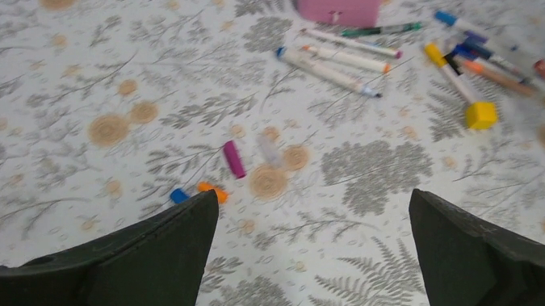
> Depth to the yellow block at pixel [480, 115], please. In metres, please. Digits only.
0.412
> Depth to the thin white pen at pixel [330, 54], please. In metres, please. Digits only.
0.439
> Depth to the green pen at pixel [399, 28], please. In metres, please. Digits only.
0.474
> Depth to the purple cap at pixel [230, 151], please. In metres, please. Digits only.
0.371
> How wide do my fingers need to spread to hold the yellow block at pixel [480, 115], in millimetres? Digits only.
34
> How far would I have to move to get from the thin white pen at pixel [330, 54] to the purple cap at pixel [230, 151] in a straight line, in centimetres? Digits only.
17.9
